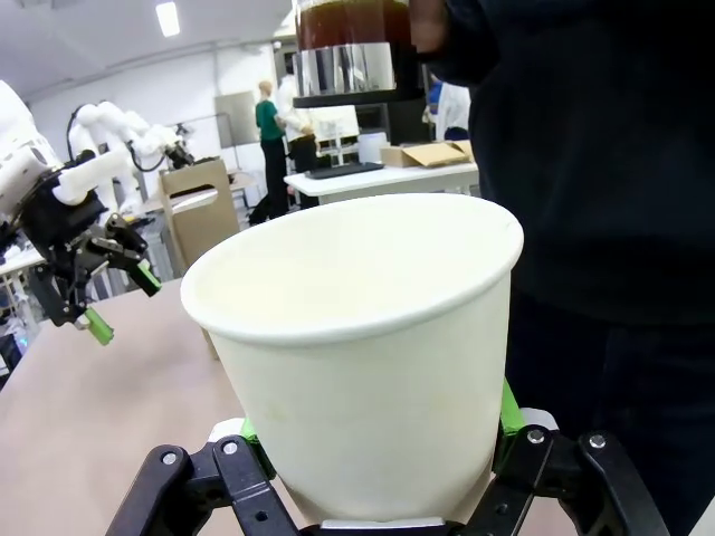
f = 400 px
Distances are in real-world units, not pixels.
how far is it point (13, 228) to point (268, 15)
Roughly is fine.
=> Around 520 centimetres, point to point.
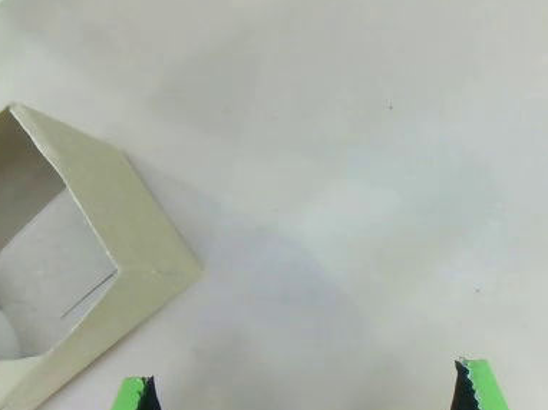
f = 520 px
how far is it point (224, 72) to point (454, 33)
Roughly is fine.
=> Around 12 centimetres, point to point.
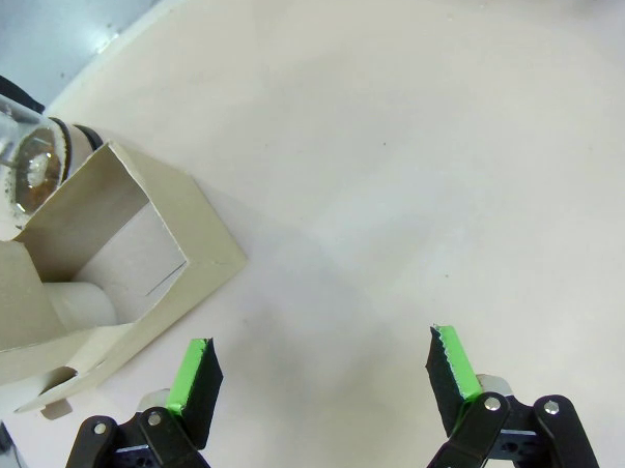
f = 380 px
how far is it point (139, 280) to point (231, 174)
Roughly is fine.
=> Around 10 centimetres, point to point.
